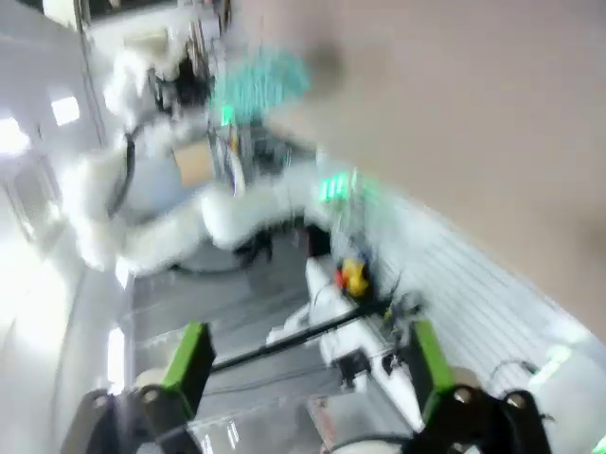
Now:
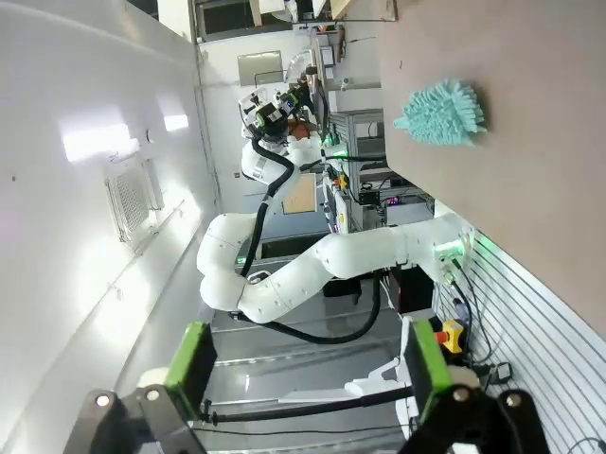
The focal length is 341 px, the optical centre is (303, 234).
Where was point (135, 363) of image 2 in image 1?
[67, 367]
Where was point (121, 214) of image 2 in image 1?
[23, 214]
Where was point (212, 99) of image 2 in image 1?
[101, 85]
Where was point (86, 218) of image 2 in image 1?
out of view
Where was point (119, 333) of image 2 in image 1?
[45, 340]
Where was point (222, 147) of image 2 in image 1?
[117, 131]
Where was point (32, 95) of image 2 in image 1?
out of view
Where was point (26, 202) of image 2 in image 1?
out of view
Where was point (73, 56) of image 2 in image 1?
out of view
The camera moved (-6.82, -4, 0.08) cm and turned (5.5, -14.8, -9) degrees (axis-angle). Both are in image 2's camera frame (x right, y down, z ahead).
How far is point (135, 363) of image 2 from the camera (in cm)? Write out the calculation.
In image 1: (67, 367)
Lens distortion: too large to triangulate
Depth by eye ≈ 232.4 cm
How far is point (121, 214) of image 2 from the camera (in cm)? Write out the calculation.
In image 1: (23, 214)
Lens distortion: too large to triangulate
Depth by eye ≈ 250.0 cm
